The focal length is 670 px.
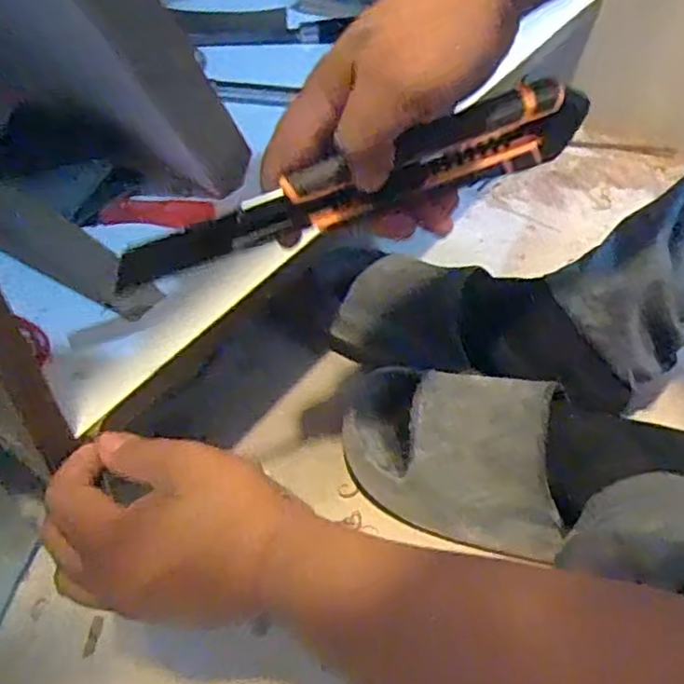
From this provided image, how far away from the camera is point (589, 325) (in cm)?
50.1

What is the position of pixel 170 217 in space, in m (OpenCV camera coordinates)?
(-0.121, -0.087, 0.471)

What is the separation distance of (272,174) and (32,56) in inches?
10.10

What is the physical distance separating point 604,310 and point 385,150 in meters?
0.269

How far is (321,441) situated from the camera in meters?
0.551

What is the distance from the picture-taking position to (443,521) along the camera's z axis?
0.480m

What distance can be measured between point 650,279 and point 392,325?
19.4 centimetres

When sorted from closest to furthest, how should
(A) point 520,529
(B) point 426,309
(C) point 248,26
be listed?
(A) point 520,529, (B) point 426,309, (C) point 248,26

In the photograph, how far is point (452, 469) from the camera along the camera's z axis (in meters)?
0.466

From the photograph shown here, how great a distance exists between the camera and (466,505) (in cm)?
46.7

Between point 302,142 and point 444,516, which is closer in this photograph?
point 302,142

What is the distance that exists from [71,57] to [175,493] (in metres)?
0.327

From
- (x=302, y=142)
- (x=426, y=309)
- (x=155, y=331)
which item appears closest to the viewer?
(x=302, y=142)

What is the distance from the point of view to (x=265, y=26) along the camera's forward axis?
671 millimetres

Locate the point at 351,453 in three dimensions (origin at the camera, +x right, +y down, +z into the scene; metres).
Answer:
(0.007, 0.084, 0.506)

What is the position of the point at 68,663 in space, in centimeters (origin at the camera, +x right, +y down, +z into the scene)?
(-17.9, 21.0, 43.8)

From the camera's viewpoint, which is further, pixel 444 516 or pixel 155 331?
pixel 444 516

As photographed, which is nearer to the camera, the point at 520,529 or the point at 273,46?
the point at 520,529

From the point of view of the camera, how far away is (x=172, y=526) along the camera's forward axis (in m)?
0.294

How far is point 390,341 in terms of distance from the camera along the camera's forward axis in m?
0.557

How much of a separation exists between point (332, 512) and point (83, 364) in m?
0.220

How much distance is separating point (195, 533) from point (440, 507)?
229 millimetres

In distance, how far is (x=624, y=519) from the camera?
1.232 ft
